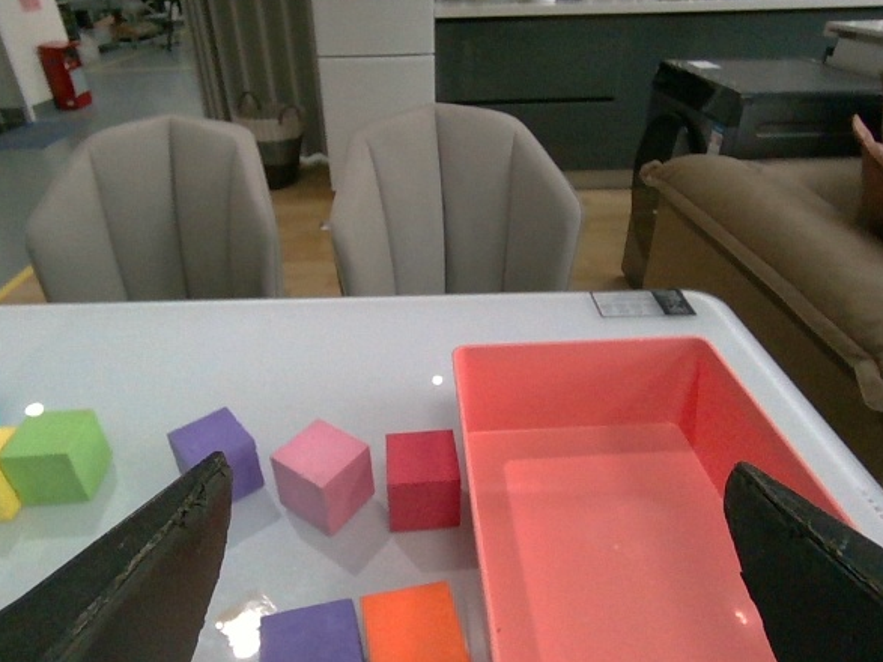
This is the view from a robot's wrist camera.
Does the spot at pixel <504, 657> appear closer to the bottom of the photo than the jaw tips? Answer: Yes.
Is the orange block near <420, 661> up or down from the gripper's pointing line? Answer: The gripper should go down.
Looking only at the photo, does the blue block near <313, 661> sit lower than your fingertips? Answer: Yes.
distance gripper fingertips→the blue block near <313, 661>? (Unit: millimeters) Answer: Looks like 321 millimeters.
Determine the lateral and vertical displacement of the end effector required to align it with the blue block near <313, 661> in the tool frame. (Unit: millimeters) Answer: You'd move 79 millimeters left and 278 millimeters down.
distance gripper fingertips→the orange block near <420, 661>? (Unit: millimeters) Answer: Looks like 302 millimeters.
